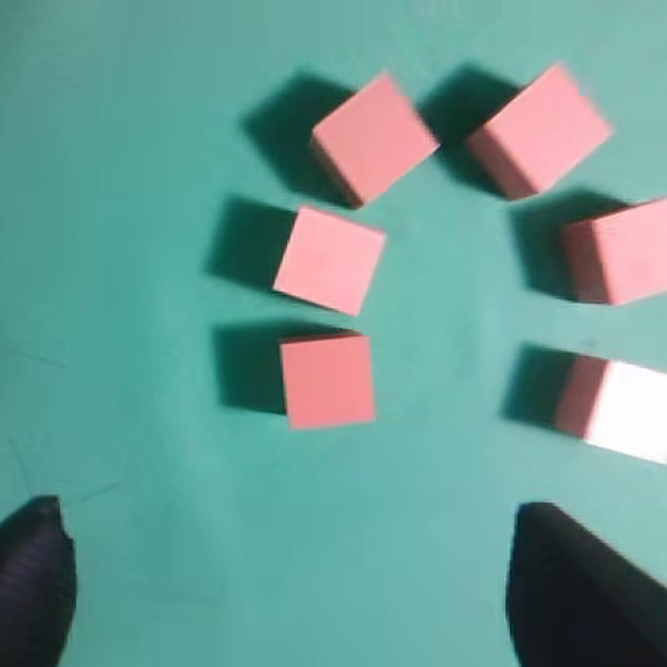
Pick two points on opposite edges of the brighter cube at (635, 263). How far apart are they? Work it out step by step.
Actual span ~ 3.0 cm
Opposite edges: (621, 211), (644, 296)
Apparent span = sqrt((644 - 621)**2 + (296 - 211)**2) = 88 px
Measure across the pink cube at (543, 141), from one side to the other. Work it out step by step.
Actual span ~ 3.0 cm
Opposite edges: (511, 102), (568, 171)
Apparent span = sqrt((568 - 511)**2 + (171 - 102)**2) = 89 px
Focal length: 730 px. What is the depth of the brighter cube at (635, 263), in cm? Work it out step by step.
Depth = focal length * actual span / apparent span = 730 * 3.0 / 88 = 24.9 cm
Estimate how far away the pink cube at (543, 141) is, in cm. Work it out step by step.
Depth = focal length * actual span / apparent span = 730 * 3.0 / 89 = 24.6 cm
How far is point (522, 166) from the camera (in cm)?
24.4
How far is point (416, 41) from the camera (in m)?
0.268
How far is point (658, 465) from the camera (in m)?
0.289
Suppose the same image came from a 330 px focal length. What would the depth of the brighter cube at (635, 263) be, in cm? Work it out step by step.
Depth = focal length * actual span / apparent span = 330 * 3.0 / 88 = 11.2 cm
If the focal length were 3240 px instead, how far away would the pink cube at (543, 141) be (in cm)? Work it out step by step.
Depth = focal length * actual span / apparent span = 3240 * 3.0 / 89 = 109.2 cm
